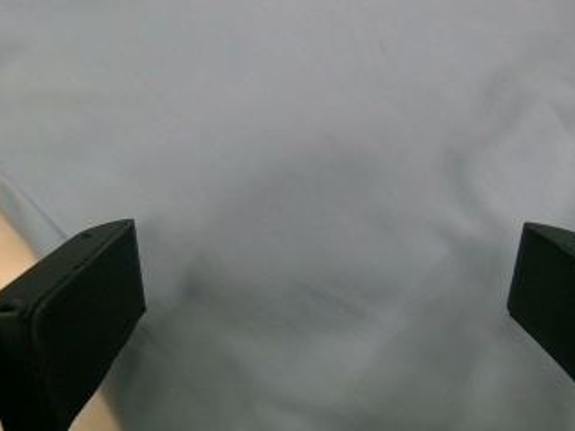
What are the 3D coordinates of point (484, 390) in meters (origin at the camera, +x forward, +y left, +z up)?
(0.116, -0.059, -0.053)

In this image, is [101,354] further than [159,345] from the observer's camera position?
No

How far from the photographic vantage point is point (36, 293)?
2.38 inches

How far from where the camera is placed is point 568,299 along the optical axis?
7.6 cm

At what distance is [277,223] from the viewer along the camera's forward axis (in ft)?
0.415

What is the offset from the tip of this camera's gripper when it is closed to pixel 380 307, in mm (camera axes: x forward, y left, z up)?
(6, -18, -21)

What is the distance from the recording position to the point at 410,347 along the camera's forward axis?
0.116m

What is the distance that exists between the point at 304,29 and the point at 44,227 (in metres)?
0.124

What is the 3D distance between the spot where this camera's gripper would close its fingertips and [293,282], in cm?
1.7

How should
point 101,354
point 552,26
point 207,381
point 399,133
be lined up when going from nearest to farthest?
1. point 101,354
2. point 207,381
3. point 399,133
4. point 552,26

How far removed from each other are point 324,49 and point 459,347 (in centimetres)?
12.1

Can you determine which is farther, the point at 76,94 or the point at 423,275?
the point at 76,94

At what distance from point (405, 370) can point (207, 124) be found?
4.14 inches

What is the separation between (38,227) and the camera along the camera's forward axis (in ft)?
0.415

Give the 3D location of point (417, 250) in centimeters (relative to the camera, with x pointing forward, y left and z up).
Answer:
(12.6, -4.2, -1.1)

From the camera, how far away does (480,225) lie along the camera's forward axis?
0.130 m

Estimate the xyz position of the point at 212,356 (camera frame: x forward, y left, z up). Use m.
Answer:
(0.114, 0.022, -0.041)

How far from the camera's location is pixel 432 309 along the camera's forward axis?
0.395 ft

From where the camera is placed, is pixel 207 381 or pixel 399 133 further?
pixel 399 133

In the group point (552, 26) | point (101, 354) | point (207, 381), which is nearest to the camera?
point (101, 354)

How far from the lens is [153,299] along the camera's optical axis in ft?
0.392

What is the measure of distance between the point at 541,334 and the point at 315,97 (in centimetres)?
10.5

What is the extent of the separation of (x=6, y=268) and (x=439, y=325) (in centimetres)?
13.6

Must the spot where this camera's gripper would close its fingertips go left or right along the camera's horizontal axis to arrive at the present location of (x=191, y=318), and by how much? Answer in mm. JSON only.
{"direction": "left", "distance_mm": 39}

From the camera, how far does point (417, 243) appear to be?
12.7 cm

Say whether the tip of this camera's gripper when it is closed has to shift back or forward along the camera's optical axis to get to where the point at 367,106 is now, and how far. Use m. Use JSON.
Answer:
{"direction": "forward", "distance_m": 0.033}

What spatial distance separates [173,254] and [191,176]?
0.028m
